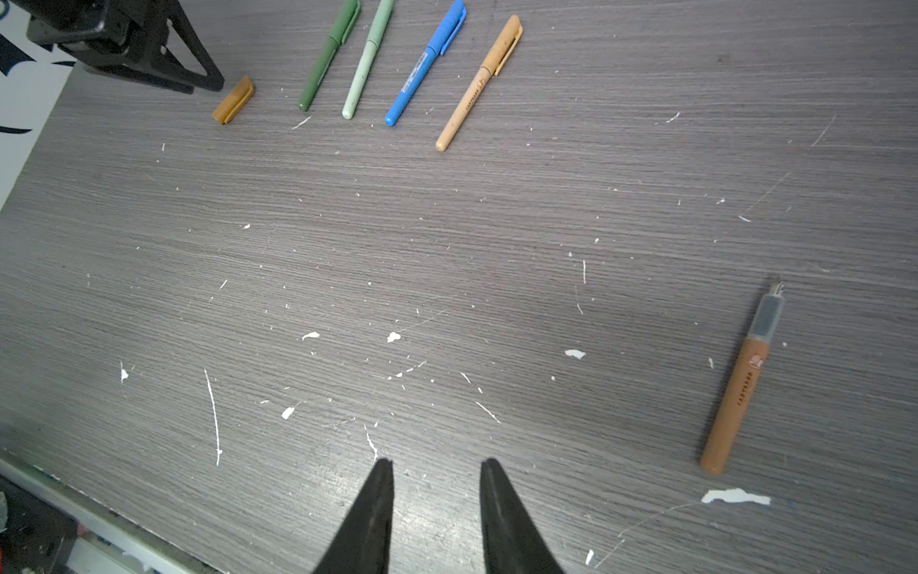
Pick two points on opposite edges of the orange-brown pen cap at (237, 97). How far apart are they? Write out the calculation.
Physical size ≈ 5.6 cm
Endpoints: (218, 121), (251, 81)
Size in pixels = √((251 - 218)² + (121 - 81)²) = 52 px
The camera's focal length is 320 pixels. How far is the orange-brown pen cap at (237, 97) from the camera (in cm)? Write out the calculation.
Depth = focal length × physical size / size in pixels = 320 × 5.6 / 52 = 34.5 cm
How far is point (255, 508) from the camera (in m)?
0.253
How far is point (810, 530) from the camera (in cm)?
17.8
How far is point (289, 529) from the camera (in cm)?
24.2
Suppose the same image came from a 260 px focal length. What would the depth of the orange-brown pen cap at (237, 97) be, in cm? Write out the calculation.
Depth = focal length × physical size / size in pixels = 260 × 5.6 / 52 = 28.0 cm
